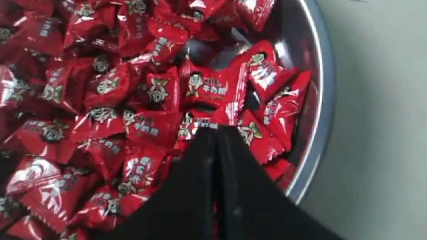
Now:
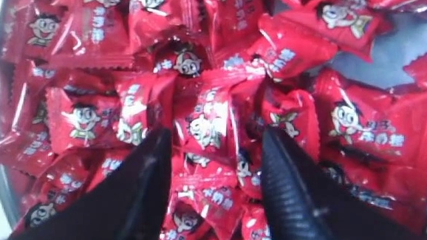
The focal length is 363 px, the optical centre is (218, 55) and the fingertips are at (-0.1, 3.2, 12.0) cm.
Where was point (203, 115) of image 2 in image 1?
[108, 78]
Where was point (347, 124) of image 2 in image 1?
[195, 83]
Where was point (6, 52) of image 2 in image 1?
out of view
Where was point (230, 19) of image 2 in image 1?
[132, 29]
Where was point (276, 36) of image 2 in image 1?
[158, 31]
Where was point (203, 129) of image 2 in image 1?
[106, 86]
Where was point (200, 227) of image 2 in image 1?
[90, 176]
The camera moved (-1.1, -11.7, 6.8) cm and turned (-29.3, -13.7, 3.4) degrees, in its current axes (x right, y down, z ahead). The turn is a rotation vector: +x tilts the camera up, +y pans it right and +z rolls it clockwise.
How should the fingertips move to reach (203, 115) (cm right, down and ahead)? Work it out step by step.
Same point in image 1: (108, 78)
Lens distortion: small
Corrected for the turn = (108, 78) rotated by (29.3, 13.7, -3.4) degrees = (189, -112)
Parallax in y = -112 − 115 = -227 px
Pixels from centre = -112 − 55 = -167 px
Depth = (focal length × move down − pixels from centre × move ahead) / parallax = (363 × (-11.7) − (-167) × 6.8) / (-227) = (-4247.1 − (-1135.6)) / (-227) = -3111.5 / (-227) = 13.7 cm
Right of the camera = (x − centre x) × depth / focal length = (203 − 218) × 13.7 / 363 = -0.6 cm
Down from the camera = (y − centre y) × depth / focal length = (115 − 55) × 13.7 / 363 = 2.3 cm
Offset = (right, down, depth) − fingertips = (-0.6, 2.3, 13.7) − (-0.1, 3.2, 12.0) = (-0.5, -0.9, 1.7) cm
Between the fingers? no
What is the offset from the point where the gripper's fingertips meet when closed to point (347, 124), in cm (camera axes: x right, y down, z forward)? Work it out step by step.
Same point in image 1: (195, 83)
Lens distortion: small
Corrected for the turn = (195, 83) rotated by (29.3, 13.7, -3.4) degrees = (282, -117)
Parallax in y = -117 − 124 = -241 px
Pixels from centre = -117 − 55 = -172 px
Depth = (focal length × move down − pixels from centre × move ahead) / parallax = (363 × (-11.7) − (-172) × 6.8) / (-241) = (-4247.1 − (-1169.6)) / (-241) = -3077.5 / (-241) = 12.8 cm
Right of the camera = (x − centre x) × depth / focal length = (347 − 218) × 12.8 / 363 = 4.5 cm
Down from the camera = (y − centre y) × depth / focal length = (124 − 55) × 12.8 / 363 = 2.4 cm
Offset = (right, down, depth) − fingertips = (4.5, 2.4, 12.8) − (-0.1, 3.2, 12.0) = (4.6, -0.8, 0.8) cm
Between the fingers? maybe
